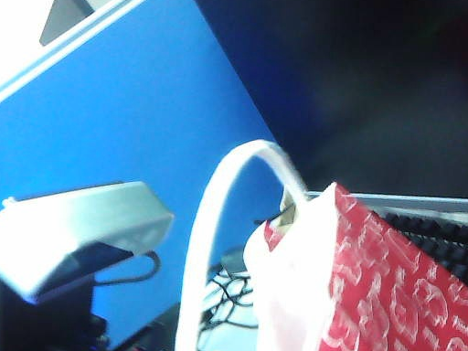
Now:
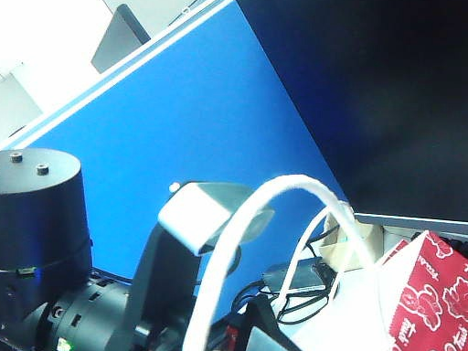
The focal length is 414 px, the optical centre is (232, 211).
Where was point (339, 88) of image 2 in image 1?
[292, 64]
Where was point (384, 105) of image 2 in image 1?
[336, 81]
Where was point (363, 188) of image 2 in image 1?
[318, 167]
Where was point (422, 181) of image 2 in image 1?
[375, 158]
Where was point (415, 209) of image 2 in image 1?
[368, 187]
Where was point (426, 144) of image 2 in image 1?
[377, 121]
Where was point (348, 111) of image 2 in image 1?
[302, 88]
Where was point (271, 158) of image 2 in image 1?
[230, 140]
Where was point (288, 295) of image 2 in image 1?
[249, 277]
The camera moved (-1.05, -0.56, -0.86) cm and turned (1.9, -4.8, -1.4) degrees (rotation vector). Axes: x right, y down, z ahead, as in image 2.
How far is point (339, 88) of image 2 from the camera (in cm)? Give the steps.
In image 1: (292, 64)
Lens distortion: small
With the camera's turn undone = (292, 64) rotated by (-1.9, 4.8, 1.4) degrees = (331, 79)
Disparity in y = 79 - 88 = -9 px, too small to triangulate
Depth by eye ≈ 40.5 cm
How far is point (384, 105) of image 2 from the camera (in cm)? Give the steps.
In image 1: (336, 81)
Lens distortion: small
With the camera's turn undone = (336, 81) rotated by (-1.9, 4.8, 1.4) degrees = (376, 96)
Disparity in y = 96 - 105 = -9 px, too small to triangulate
Depth by eye ≈ 38.1 cm
